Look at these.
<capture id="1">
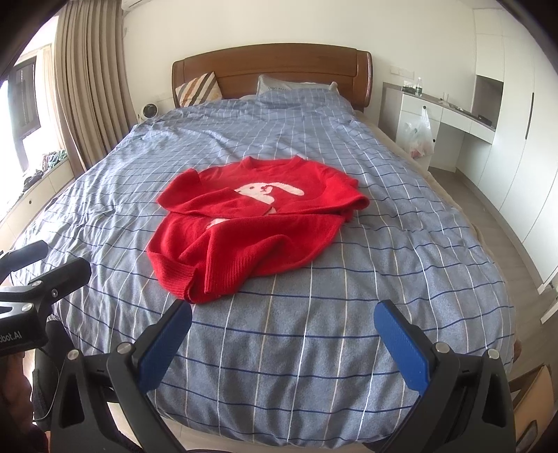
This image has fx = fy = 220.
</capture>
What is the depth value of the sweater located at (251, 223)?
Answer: 0.313 m
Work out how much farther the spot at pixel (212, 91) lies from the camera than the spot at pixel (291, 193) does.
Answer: 1.013 m
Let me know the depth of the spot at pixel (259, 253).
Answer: 0.280 m
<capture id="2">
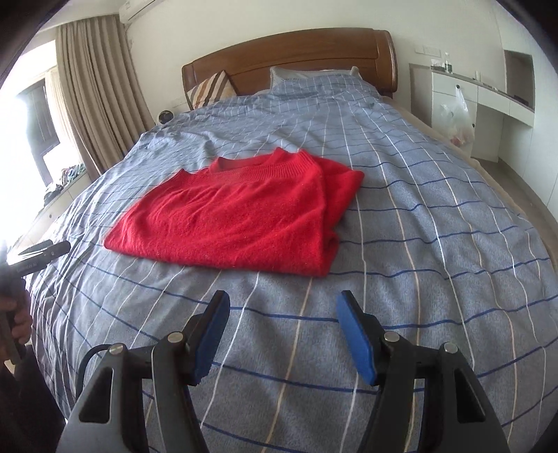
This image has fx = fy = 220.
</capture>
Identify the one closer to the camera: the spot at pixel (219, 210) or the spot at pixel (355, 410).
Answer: the spot at pixel (355, 410)
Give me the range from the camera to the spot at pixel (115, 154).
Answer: 1.518 m
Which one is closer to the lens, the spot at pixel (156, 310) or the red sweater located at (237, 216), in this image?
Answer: the spot at pixel (156, 310)
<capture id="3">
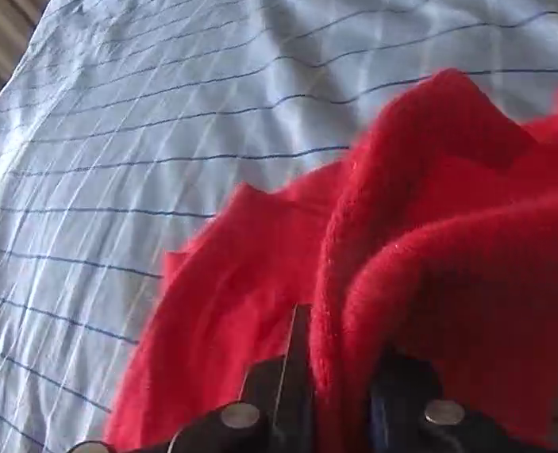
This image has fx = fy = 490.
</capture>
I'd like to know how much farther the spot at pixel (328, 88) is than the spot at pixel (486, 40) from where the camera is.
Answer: 0.060 m
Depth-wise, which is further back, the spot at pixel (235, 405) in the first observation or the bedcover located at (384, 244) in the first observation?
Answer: the bedcover located at (384, 244) in the first observation
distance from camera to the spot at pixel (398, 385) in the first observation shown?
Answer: 0.186 m
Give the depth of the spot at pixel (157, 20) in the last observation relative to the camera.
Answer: 0.630 m
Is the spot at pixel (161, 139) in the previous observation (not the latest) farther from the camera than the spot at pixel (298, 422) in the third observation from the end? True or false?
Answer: true
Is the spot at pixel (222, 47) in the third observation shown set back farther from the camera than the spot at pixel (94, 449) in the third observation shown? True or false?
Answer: true
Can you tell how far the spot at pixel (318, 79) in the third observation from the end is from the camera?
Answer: 1.388 m
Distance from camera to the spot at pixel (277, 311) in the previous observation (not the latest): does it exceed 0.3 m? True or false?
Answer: false
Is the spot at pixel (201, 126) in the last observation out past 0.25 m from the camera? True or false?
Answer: true
